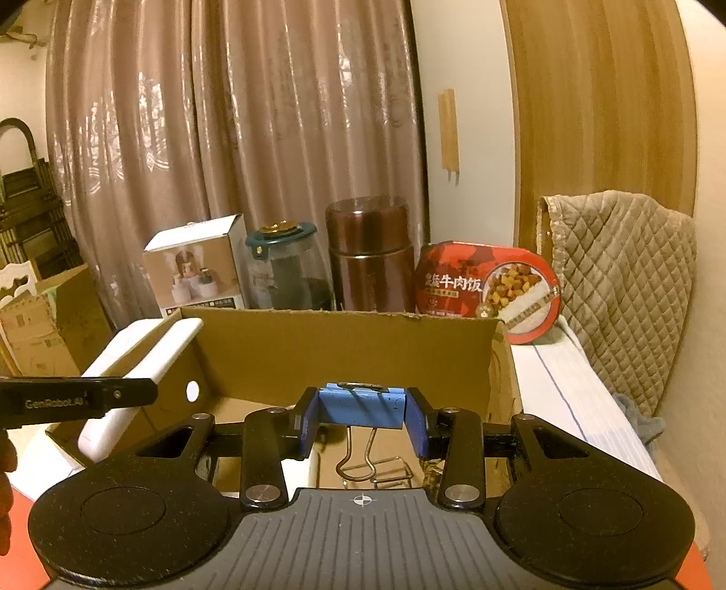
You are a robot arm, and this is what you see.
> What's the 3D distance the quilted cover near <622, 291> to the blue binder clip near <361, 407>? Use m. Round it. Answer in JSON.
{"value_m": 0.60}
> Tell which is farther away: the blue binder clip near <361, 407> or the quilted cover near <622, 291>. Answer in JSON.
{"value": "quilted cover"}
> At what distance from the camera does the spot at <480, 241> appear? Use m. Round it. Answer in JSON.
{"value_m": 0.71}
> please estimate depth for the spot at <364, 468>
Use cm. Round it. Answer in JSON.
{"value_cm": 30}
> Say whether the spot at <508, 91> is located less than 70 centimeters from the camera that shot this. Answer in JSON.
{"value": true}
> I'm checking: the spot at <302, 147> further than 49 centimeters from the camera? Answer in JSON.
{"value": true}
